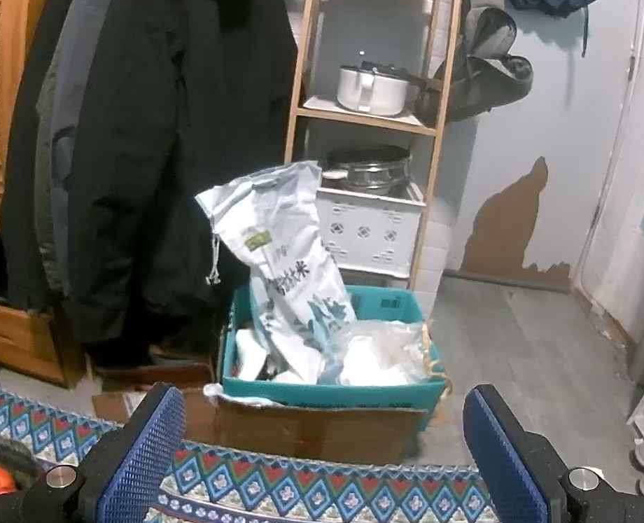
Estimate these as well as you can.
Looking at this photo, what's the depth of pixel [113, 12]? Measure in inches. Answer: 21.4 inches.
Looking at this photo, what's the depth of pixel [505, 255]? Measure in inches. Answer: 69.1 inches.
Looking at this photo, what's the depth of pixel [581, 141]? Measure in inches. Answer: 59.4 inches.
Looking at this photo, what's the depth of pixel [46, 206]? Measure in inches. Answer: 24.6 inches.
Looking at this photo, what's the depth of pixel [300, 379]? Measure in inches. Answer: 26.0 inches.
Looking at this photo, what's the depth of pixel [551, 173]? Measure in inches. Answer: 62.3 inches.
